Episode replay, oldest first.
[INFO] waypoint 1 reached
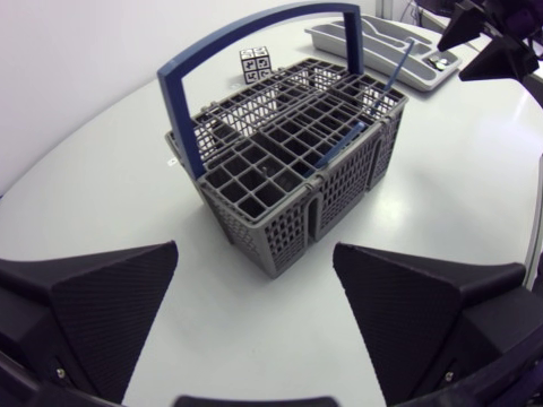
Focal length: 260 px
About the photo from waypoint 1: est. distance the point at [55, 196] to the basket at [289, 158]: 0.48 m
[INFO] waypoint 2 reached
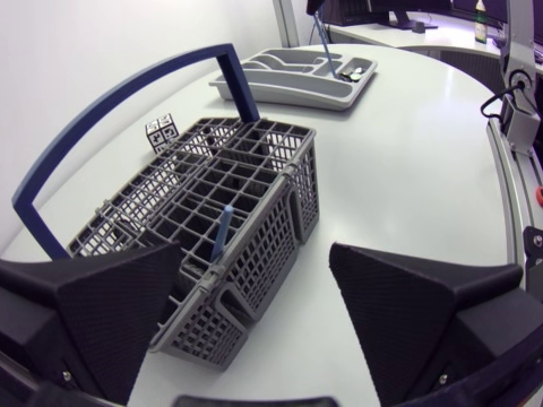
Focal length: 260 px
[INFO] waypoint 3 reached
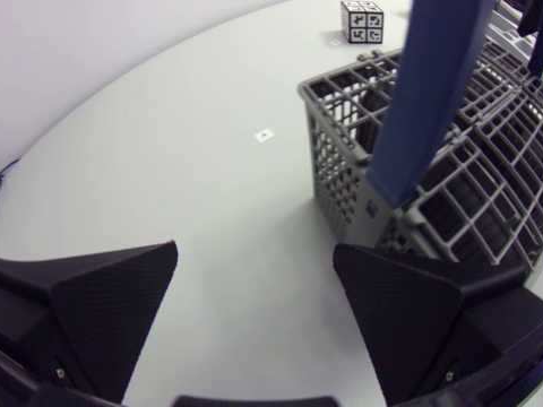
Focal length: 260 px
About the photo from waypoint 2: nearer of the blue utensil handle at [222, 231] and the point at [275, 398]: The blue utensil handle at [222, 231]
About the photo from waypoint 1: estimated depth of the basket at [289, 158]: 0.21 m
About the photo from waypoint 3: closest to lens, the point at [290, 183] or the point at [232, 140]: The point at [290, 183]
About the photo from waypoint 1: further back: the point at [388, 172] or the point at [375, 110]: The point at [388, 172]
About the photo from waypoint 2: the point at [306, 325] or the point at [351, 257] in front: The point at [351, 257]
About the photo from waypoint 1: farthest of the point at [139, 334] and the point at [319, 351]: The point at [319, 351]
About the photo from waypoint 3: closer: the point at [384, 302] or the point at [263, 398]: The point at [384, 302]
